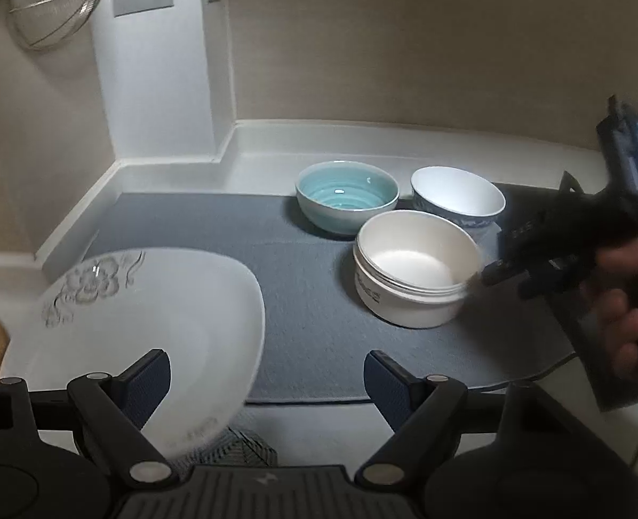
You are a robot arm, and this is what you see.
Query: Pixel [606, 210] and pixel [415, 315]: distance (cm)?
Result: In the real scene, pixel [606, 210] and pixel [415, 315] are separated by 18.7 centimeters, point to point.
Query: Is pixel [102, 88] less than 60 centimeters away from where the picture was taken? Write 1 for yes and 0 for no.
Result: 1
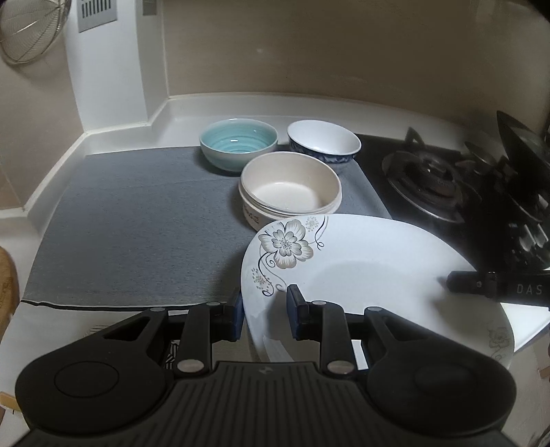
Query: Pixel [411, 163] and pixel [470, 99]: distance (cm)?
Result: In the real scene, pixel [411, 163] and pixel [470, 99] are separated by 48.3 centimeters, point to point.
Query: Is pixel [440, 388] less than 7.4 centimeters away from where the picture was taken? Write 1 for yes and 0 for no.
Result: 1
